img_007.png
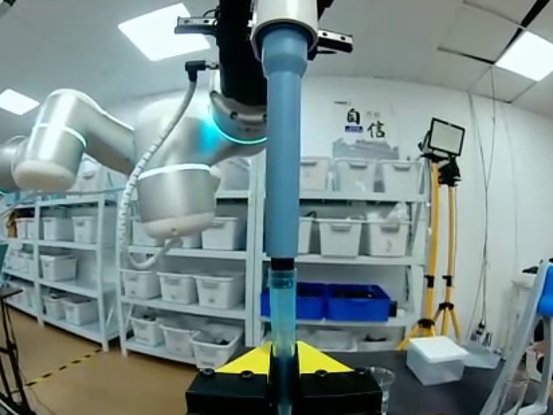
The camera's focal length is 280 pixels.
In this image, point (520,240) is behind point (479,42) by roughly 1.6 ft.
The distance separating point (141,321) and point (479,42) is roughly 11.8 ft.
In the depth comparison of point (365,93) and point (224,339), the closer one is point (224,339).
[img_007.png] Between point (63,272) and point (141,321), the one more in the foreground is point (141,321).
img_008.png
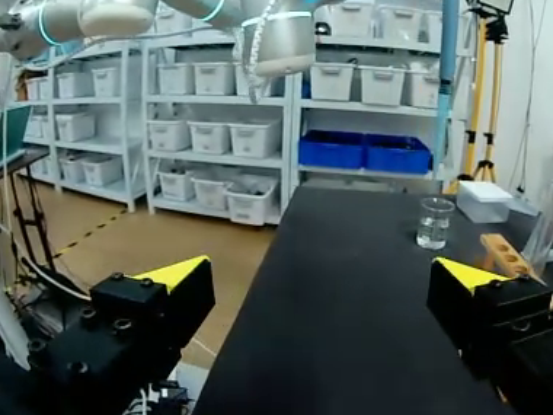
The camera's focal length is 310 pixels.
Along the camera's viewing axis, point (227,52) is 7.5 ft out.
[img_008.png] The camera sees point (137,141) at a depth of 8.3 ft.
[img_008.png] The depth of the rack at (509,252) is 1.1 ft.
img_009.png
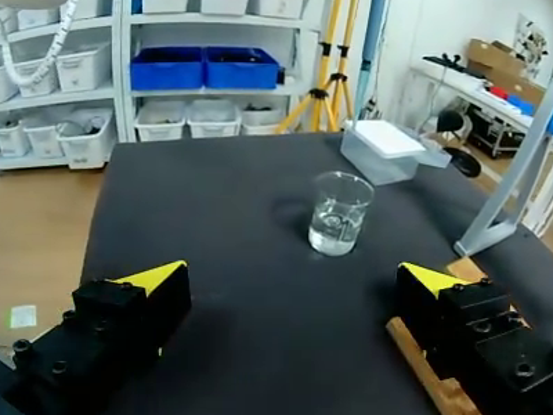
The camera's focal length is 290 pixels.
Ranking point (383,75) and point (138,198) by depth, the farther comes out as point (383,75).
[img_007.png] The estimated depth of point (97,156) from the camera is 1.6 ft.
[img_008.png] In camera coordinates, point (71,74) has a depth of 7.3 ft.
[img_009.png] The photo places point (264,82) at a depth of 5.1 ft.
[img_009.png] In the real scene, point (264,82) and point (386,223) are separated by 4.6 ft, point to point.
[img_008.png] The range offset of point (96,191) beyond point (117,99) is 1.3 ft.
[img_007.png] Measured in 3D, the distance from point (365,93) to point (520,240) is 6.9 ft.
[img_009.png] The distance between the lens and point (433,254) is 1.2 ft.
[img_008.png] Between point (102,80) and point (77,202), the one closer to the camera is point (102,80).
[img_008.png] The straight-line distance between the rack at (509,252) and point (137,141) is 9.1 ft.
